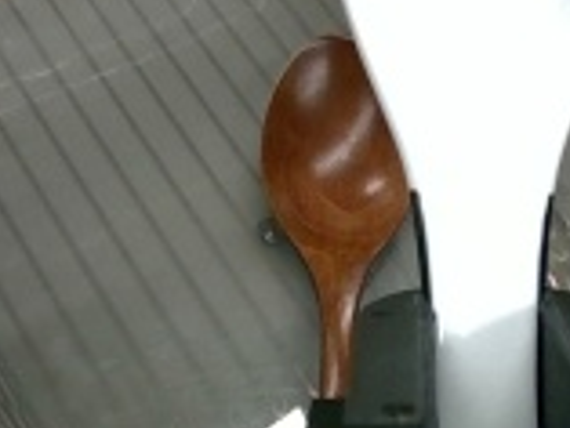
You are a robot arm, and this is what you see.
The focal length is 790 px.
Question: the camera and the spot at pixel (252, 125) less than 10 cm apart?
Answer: No

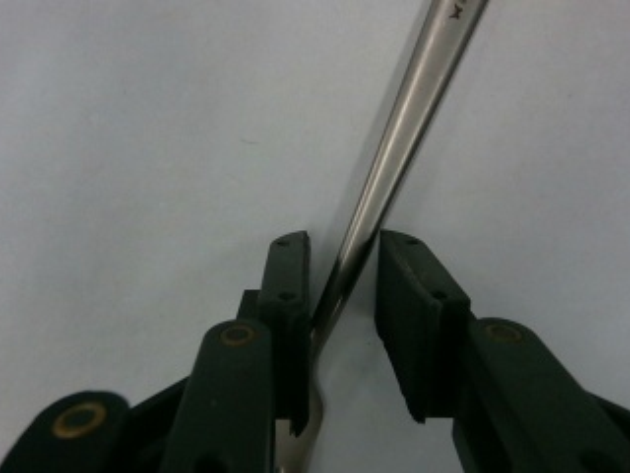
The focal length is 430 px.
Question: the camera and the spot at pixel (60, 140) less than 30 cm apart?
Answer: Yes

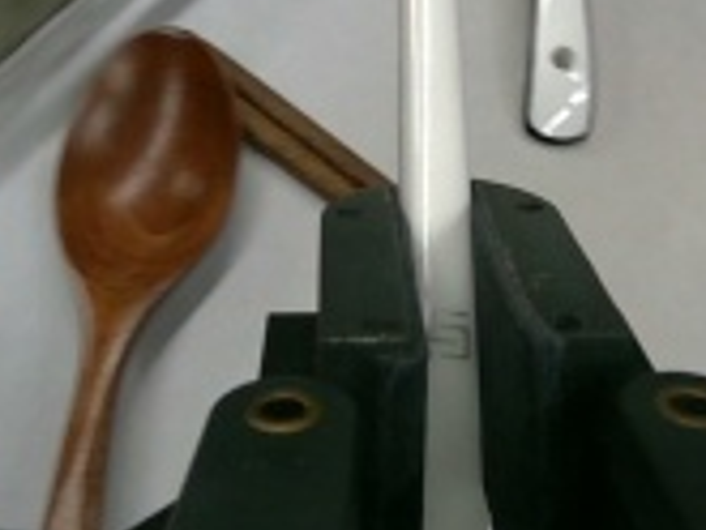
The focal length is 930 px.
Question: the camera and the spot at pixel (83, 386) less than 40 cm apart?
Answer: Yes

